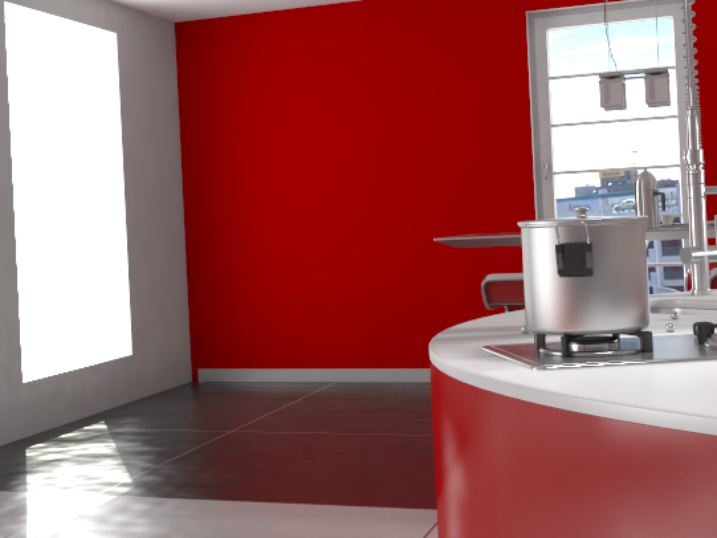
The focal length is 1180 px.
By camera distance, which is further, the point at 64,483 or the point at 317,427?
the point at 317,427

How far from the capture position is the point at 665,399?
53.2 inches

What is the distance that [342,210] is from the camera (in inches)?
318

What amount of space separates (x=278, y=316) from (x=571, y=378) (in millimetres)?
6762

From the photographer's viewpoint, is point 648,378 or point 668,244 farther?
point 668,244

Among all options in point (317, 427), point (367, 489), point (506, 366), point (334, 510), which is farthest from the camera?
point (317, 427)

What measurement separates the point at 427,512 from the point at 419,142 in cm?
387

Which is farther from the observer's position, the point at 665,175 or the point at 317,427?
the point at 665,175

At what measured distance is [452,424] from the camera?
1763 mm

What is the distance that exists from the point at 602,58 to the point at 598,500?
21.7ft

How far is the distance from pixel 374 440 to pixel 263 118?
10.1ft

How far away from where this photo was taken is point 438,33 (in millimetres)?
7828

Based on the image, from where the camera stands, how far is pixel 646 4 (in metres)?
7.58

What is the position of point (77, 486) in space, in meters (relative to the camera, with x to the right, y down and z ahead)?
(-1.22, 0.95, 5.07)

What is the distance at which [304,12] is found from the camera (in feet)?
26.5

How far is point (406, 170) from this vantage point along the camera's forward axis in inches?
313

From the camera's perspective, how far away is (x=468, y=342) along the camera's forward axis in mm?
2033

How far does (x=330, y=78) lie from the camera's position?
26.4 ft

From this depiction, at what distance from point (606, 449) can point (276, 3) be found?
6.87 meters

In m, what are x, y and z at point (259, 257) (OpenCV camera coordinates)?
(-0.70, -0.08, 8.27)

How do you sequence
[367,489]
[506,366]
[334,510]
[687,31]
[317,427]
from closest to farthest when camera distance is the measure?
[506,366]
[687,31]
[334,510]
[367,489]
[317,427]

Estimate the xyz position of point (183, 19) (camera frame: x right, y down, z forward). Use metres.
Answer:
(-1.25, -1.78, 8.26)

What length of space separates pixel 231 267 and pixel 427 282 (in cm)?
142
